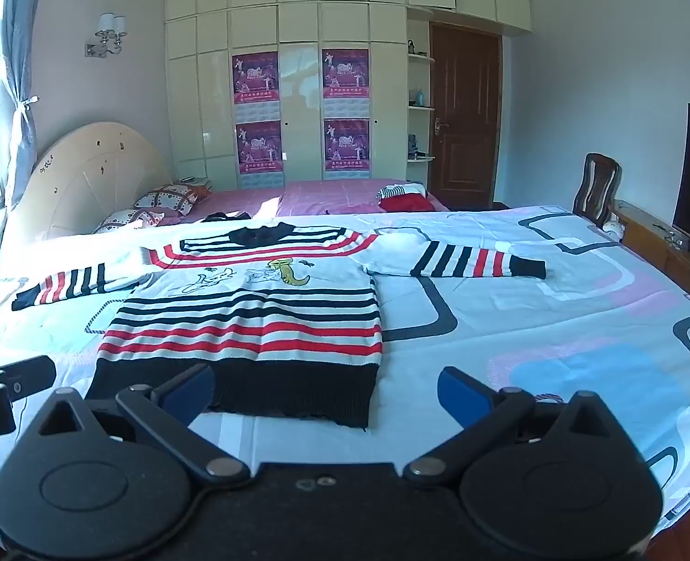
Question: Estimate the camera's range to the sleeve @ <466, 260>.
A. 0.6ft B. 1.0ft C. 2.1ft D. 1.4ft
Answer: C. 2.1ft

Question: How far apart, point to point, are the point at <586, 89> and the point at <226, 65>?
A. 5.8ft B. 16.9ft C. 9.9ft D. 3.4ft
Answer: C. 9.9ft

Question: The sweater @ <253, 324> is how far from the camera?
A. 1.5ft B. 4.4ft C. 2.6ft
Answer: A. 1.5ft

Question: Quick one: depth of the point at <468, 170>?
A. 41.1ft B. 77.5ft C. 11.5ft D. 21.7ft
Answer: C. 11.5ft

